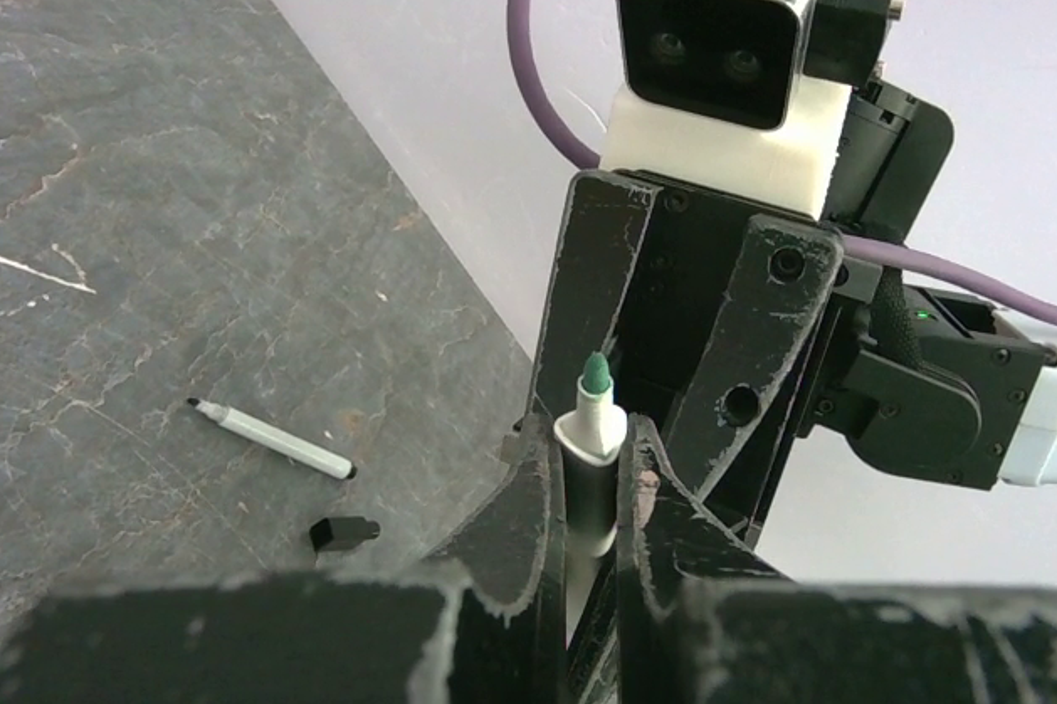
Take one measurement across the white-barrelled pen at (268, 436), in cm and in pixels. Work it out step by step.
Actual size ≈ 8.4 cm
Edges: (188, 400), (355, 475)
Apparent size = √((355 - 188)² + (475 - 400)²) = 183 px
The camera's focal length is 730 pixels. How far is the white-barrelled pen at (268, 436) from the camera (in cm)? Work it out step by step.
Depth = focal length × actual size / apparent size = 730 × 8.4 / 183 = 33.5 cm
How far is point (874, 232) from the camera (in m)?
0.250
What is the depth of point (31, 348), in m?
0.266
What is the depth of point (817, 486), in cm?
65.8
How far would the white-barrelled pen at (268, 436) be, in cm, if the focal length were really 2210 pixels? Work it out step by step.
Depth = focal length × actual size / apparent size = 2210 × 8.4 / 183 = 101.4 cm
